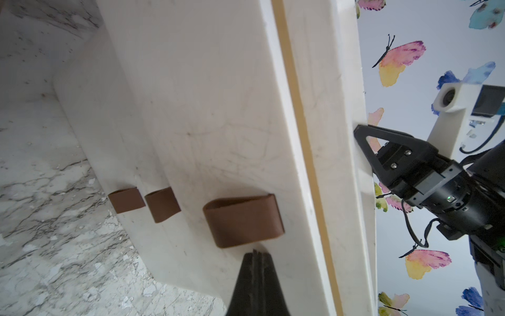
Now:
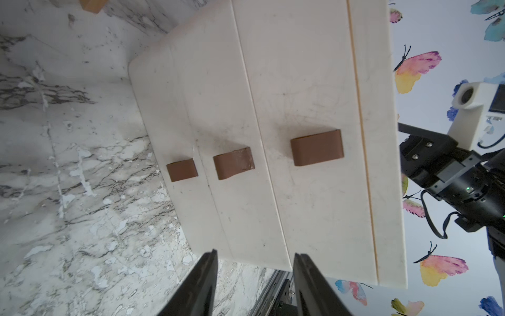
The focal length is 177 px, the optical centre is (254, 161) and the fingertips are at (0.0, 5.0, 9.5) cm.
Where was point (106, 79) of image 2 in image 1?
[20, 98]
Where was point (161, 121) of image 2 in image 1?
[98, 143]
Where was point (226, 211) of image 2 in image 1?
[180, 244]
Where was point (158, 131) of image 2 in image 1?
[97, 154]
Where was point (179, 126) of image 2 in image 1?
[117, 151]
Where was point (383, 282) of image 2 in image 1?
out of view
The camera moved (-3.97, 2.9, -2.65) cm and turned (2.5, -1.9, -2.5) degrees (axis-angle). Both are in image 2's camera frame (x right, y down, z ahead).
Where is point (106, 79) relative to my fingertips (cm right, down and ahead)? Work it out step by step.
In image 1: (20, 98)
Lens distortion: small
Corrected for the turn = (20, 98) rotated by (-2.5, 1.9, 2.5) degrees = (41, 100)
Parallax in x = 41 - 106 = -65 px
Pixels from centre = 41 - 254 = -213 px
Depth = (focal length * move right - pixels from centre * move ahead) / parallax = (177 * (-3.97) - (-213) * (-2.65)) / (-65) = (-702.69 - 564.45) / (-65) = -1267.14 / (-65) = 19.5 cm
Right of the camera: about -16.4 cm
Down from the camera: about -8.5 cm
Offset = (right, down, depth) - fingertips = (-16.4, -8.5, 19.5) - (0.0, 5.0, 9.5) = (-16.4, -13.5, 10.0) cm
Between the fingers? no
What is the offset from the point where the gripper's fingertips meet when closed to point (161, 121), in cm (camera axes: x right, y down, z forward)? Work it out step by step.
In image 1: (98, 143)
Lens distortion: small
Corrected for the turn = (98, 143) rotated by (-2.5, 1.9, 2.5) degrees = (109, 145)
Parallax in x = 109 - 161 = -52 px
Pixels from centre = 109 - 254 = -145 px
Depth = (focal length * move right - pixels from centre * move ahead) / parallax = (177 * (-3.97) - (-145) * (-2.65)) / (-52) = (-702.69 - 384.25) / (-52) = -1086.94 / (-52) = 20.9 cm
Right of the camera: about -11.0 cm
Down from the camera: about -4.5 cm
Offset = (right, down, depth) - fingertips = (-11.0, -4.5, 20.9) - (0.0, 5.0, 9.5) = (-11.0, -9.5, 11.4) cm
Between the fingers? no
